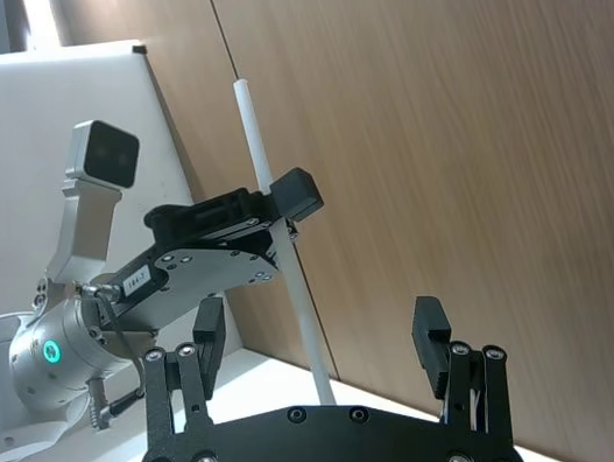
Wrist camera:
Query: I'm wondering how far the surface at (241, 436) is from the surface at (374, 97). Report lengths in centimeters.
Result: 37.8 centimeters
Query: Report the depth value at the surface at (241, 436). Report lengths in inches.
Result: 4.6 inches
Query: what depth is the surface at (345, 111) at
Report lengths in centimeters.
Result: 48.0 centimeters
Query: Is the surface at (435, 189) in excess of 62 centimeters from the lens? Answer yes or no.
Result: no
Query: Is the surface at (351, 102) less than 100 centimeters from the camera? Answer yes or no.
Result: yes
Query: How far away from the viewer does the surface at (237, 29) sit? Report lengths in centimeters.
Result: 59.9 centimeters
